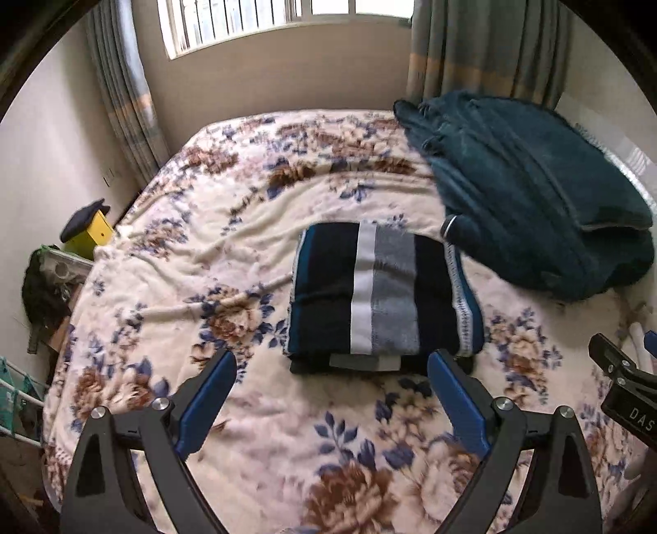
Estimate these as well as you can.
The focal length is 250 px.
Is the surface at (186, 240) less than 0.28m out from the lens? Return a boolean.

false

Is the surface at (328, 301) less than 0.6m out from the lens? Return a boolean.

true

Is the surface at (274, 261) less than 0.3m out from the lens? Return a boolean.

false

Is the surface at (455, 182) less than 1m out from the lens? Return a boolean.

true

